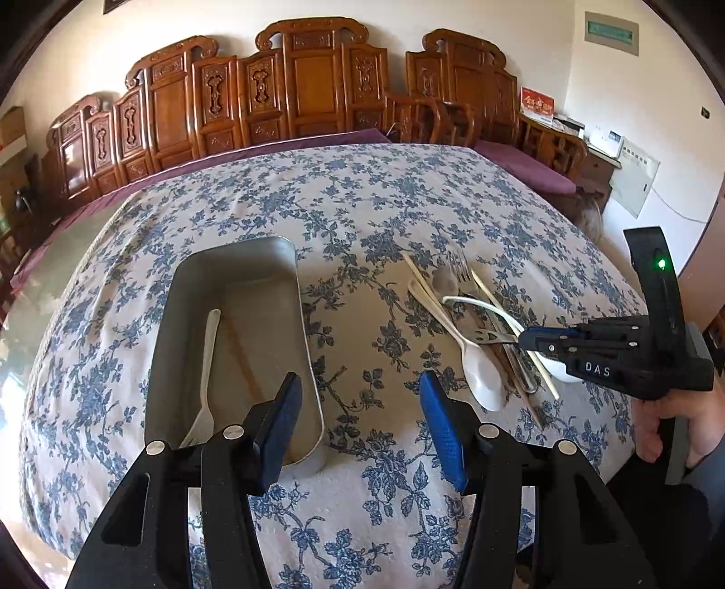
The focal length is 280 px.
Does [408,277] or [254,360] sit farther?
[408,277]

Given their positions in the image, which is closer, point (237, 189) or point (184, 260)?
point (184, 260)

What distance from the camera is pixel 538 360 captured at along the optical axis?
22.3cm

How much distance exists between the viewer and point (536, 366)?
8.80 inches

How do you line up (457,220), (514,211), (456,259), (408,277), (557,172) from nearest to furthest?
(408,277)
(456,259)
(457,220)
(514,211)
(557,172)

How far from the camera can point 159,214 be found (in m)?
0.41

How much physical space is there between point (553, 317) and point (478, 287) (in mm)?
101

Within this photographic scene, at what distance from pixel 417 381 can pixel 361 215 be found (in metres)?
0.26

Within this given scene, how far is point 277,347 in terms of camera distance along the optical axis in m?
0.24

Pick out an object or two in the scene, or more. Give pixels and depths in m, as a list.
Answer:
- white plastic fork [206,376]: 0.207 m
- grey metal tray [181,290]: 0.226 m

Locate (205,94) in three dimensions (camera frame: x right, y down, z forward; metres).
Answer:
(-0.720, -0.988, 0.843)

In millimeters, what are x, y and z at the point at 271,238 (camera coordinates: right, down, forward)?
(-88, -67, 255)

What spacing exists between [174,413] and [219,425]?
0.125ft

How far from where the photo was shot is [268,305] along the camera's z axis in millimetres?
268

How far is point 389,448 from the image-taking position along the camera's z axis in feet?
0.60

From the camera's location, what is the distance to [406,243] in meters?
0.34

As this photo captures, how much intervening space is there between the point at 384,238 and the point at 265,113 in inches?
44.16

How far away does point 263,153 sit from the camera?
3.106 ft
